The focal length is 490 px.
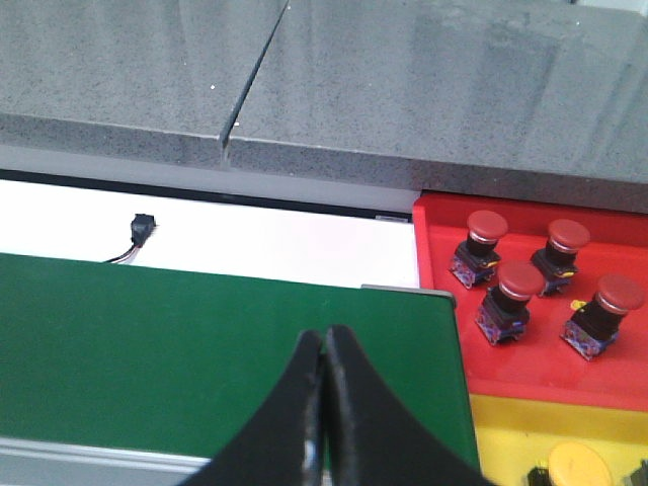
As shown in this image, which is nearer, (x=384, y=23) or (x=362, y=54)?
(x=362, y=54)

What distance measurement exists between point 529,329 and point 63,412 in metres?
0.393

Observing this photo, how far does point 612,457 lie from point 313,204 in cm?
37.7

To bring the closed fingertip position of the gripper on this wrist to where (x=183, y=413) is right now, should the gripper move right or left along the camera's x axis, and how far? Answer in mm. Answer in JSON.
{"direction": "left", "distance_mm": 94}

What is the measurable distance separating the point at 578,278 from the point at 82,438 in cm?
48.2

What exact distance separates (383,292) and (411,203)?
19.0cm

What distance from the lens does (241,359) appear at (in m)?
0.355

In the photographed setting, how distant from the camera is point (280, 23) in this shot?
0.777 meters

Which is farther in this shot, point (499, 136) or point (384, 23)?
point (384, 23)

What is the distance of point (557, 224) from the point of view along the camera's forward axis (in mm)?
480

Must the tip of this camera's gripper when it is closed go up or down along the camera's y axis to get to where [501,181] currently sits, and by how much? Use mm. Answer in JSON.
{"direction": "up", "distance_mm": 86}

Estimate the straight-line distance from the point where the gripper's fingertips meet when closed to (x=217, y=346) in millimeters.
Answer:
263

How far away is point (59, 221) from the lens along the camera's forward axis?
0.542 m

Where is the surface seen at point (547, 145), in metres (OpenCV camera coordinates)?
(0.247, -0.098, 0.561)

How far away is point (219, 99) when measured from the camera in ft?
1.893

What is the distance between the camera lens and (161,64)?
2.078ft

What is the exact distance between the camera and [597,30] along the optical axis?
878mm

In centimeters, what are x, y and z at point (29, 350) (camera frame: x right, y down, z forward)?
(-20.7, 8.3, 34.9)

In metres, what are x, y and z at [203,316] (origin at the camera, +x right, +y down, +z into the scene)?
(-0.096, 0.065, 0.381)

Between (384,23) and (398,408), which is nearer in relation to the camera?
(398,408)

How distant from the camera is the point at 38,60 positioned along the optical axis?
615mm

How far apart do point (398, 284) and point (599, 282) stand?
0.182 m

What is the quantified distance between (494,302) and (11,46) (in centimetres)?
65.9

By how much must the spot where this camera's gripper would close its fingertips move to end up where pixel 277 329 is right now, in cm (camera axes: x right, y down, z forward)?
(-3.9, 4.2, 26.0)

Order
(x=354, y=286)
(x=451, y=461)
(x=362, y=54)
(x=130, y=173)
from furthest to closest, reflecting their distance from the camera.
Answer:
(x=362, y=54)
(x=130, y=173)
(x=354, y=286)
(x=451, y=461)

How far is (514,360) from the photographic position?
44.7cm

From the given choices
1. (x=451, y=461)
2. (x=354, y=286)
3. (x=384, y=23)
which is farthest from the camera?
(x=384, y=23)
